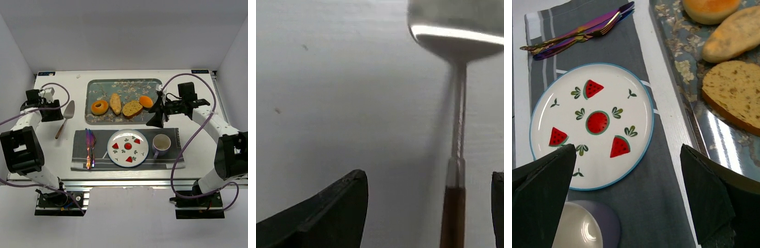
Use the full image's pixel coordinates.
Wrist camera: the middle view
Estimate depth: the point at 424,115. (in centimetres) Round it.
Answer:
about 20 centimetres
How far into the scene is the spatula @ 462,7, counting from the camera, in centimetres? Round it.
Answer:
about 19 centimetres
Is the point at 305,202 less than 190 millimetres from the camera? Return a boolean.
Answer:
true
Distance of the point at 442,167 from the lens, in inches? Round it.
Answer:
about 8 inches
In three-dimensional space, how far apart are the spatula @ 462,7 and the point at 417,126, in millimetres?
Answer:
about 68 millimetres
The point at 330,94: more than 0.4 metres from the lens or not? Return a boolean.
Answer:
false
